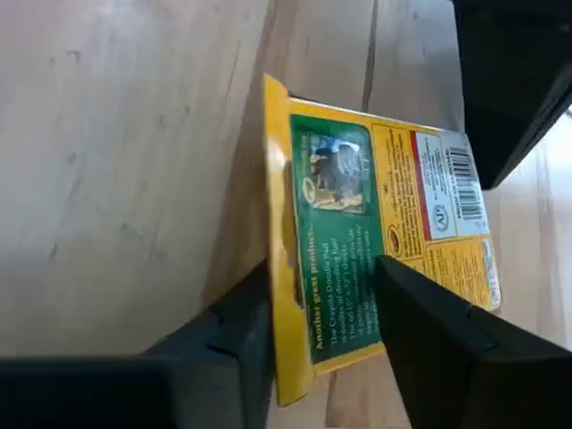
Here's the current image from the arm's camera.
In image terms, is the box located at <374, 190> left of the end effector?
no
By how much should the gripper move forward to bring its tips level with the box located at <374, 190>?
It's 1.7 centimeters.
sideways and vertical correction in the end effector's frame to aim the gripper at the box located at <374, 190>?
Go 1.3 centimeters right and 2.1 centimeters up.
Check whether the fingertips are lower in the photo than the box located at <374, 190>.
Yes.
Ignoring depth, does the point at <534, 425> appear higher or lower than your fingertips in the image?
The point at <534, 425> is lower in the image.
